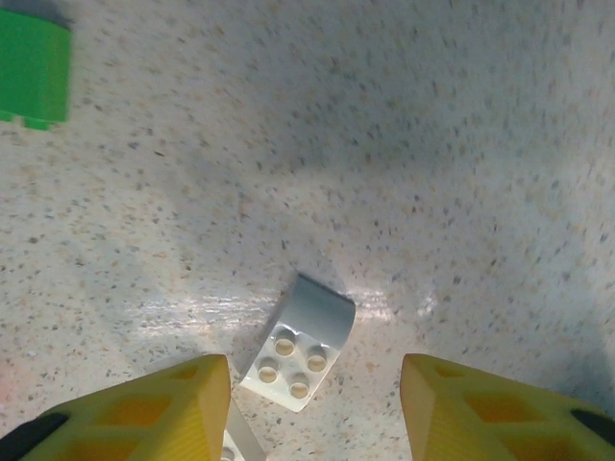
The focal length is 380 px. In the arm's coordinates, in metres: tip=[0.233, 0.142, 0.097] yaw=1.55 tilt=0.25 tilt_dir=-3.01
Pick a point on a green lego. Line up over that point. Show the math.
Green lego: at (35, 45)
Spot straight below the gripper: (320, 269)
Gap right in the picture ≈ -0.109 m
Gap up in the picture ≈ 0.096 m
Picture right, in the arm's axes = (cos(yaw), sin(yaw)) = (cos(1.55), sin(1.55)) = (0.021, 1.000)
Picture up, in the arm's axes = (-sin(yaw), cos(yaw)) = (-1.000, 0.021)
Move = gap right · picture right + gap up · picture up = -0.109 · (0.021, 1.000) + 0.096 · (-1.000, 0.021) = (-0.098, -0.107) m
Target = tip + move = (0.233, 0.142) + (-0.098, -0.107) = (0.135, 0.035) m
Distance to move = √((-0.098)² + (-0.107)²) = 0.145 m
Lined up before moving (within 0.02 m)? 0.145 ≥ 0.02, so no
